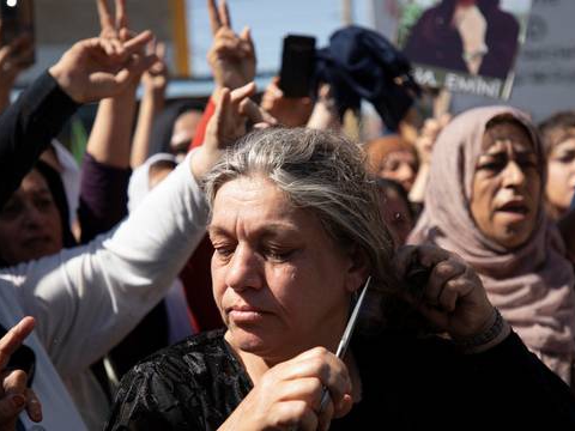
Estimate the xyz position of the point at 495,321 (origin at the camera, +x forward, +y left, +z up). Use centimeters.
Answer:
(218, -43, -22)

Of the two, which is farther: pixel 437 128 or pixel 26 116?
pixel 437 128

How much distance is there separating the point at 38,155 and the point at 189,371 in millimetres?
1057

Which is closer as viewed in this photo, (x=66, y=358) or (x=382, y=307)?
(x=382, y=307)

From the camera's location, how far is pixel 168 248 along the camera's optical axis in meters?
2.78

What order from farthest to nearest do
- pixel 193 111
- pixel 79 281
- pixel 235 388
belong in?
pixel 193 111, pixel 79 281, pixel 235 388

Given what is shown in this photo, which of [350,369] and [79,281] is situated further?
[79,281]

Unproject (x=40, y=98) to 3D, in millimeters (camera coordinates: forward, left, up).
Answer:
(2845, 662, 312)

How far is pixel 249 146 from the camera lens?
6.94 ft

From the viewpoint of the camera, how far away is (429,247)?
7.20 ft

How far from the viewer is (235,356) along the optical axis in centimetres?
206

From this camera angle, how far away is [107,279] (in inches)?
110

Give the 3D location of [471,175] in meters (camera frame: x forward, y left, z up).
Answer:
(3.31, -0.58, 0.13)

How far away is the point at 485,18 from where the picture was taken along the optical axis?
4.73m

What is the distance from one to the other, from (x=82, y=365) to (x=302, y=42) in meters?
1.44

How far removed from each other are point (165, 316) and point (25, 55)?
1.27 m

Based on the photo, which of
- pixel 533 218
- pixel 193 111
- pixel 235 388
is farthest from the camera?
pixel 193 111

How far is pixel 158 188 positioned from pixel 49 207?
1.90 ft

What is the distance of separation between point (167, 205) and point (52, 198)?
0.68m

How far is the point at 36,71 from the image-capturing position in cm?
1066

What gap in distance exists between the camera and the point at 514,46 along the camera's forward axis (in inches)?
186

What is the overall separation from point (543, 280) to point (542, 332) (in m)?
0.19

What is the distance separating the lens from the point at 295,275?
199cm
